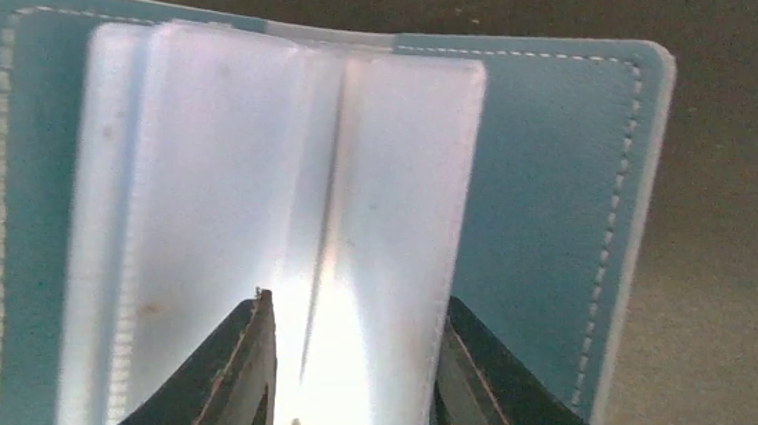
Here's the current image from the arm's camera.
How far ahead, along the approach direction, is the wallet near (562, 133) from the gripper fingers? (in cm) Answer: About 0.9 centimeters along the axis.
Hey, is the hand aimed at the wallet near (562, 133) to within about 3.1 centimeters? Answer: No.
